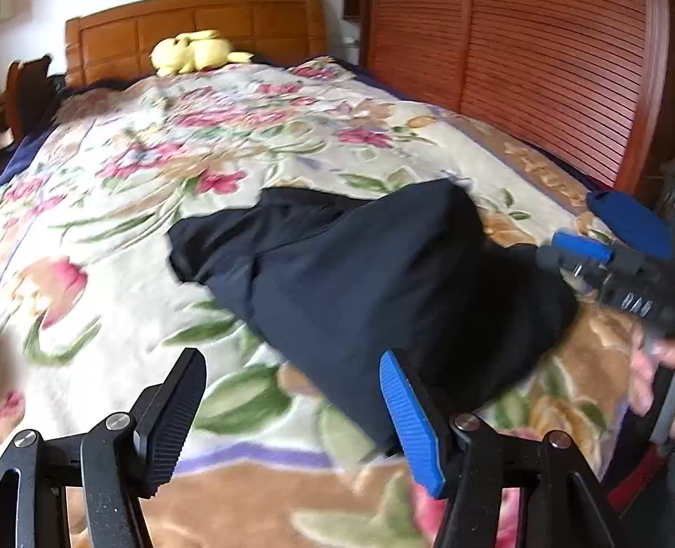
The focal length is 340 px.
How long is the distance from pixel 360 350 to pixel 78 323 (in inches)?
11.69

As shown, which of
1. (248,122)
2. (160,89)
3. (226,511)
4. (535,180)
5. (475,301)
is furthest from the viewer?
(160,89)

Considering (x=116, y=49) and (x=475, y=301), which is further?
(x=116, y=49)

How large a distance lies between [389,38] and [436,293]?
1.54 metres

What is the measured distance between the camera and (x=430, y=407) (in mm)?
85

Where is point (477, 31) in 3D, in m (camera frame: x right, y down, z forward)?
(0.503, -0.794, 0.858)

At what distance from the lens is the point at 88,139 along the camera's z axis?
2.466 ft

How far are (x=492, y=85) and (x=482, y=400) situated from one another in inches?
40.96

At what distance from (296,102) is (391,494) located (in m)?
1.07

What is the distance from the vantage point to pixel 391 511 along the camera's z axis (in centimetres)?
19.3

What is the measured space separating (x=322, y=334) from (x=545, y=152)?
83.7 centimetres

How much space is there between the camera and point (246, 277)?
283mm

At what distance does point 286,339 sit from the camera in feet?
0.88

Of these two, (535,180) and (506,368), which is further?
(535,180)

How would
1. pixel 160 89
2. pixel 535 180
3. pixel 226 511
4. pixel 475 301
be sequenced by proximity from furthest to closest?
pixel 160 89 > pixel 535 180 > pixel 475 301 > pixel 226 511

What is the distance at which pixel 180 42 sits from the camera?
1.15 metres

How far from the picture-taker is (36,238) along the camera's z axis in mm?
389

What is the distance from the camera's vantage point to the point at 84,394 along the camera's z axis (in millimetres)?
230

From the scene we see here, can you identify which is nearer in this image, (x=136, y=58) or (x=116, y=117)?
(x=116, y=117)

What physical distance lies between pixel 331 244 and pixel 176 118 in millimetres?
883

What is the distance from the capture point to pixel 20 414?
19.2 centimetres

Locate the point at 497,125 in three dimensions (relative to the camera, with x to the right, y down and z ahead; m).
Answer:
(0.536, -0.471, 0.950)

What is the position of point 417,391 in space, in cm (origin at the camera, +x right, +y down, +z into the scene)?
(2.4, 3.3, 9.3)
